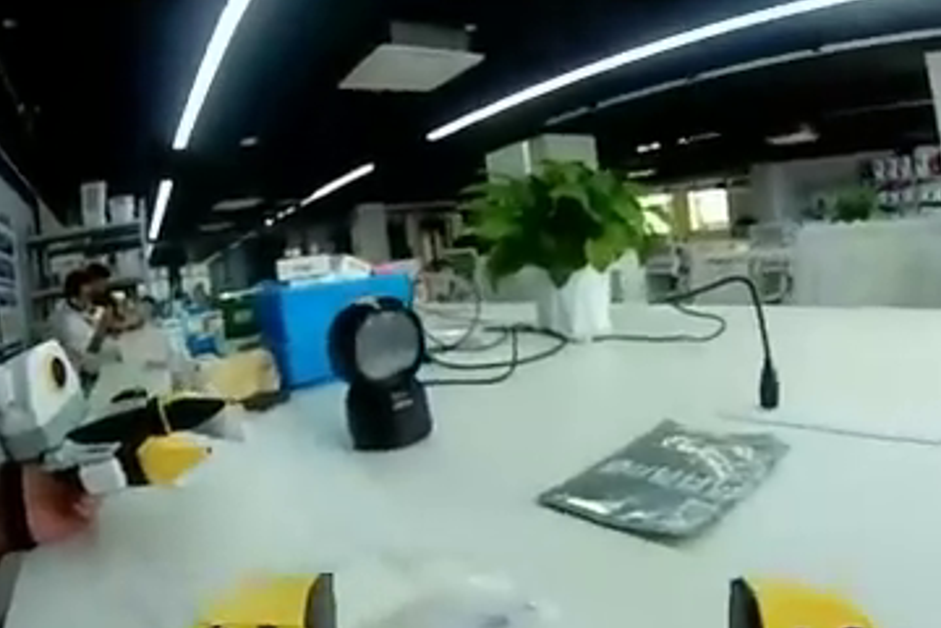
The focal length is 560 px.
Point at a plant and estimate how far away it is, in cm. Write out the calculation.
Location: (571, 215)
Opposite edges: (477, 245), (640, 198)
Apparent size = sqrt((640 - 477)^2 + (245 - 198)^2) = 170 px
Real size: about 28.7 cm
Distance = focal length * real size / apparent size = 560 * 28.7 / 170 = 94.5 cm
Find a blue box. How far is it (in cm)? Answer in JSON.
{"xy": [299, 312], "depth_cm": 73.6}
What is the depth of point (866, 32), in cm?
376.8
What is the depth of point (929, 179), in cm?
448.1
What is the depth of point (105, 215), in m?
4.147
